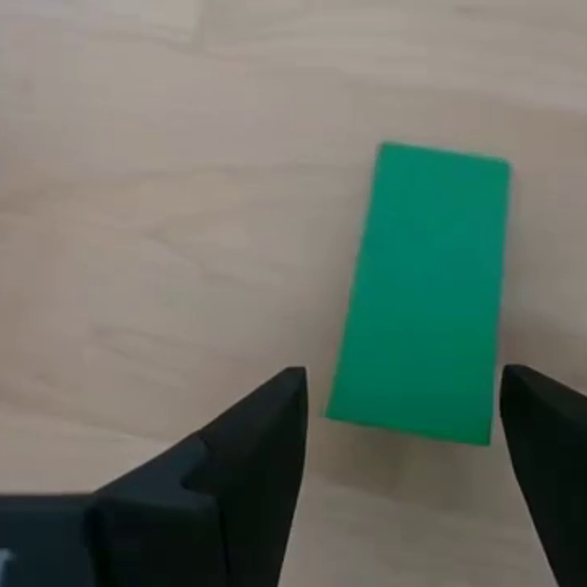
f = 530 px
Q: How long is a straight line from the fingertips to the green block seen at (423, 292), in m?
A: The green block seen at (423, 292) is 0.021 meters away.
